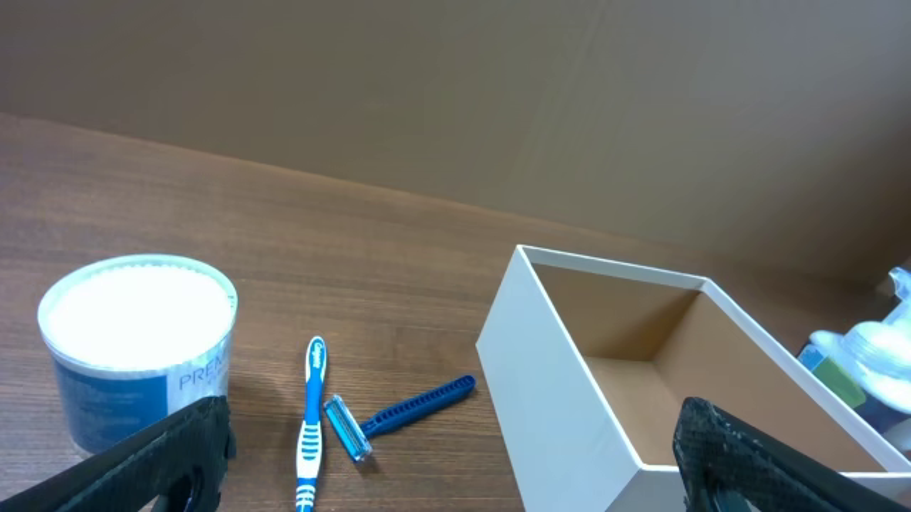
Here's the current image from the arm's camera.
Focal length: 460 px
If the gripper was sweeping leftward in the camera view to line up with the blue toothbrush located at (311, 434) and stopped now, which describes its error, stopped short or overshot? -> stopped short
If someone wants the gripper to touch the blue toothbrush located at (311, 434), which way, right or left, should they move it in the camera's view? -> left
